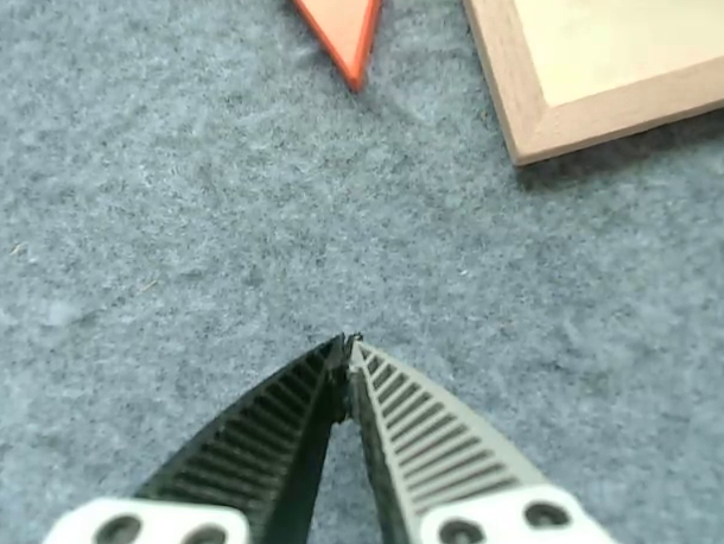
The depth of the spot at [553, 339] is 4.9 in.
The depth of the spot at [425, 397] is 4.0 in.
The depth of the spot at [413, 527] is 2.9 in.
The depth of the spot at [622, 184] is 5.0 in.
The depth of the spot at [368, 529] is 5.0 in.
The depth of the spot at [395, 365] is 4.4 in.
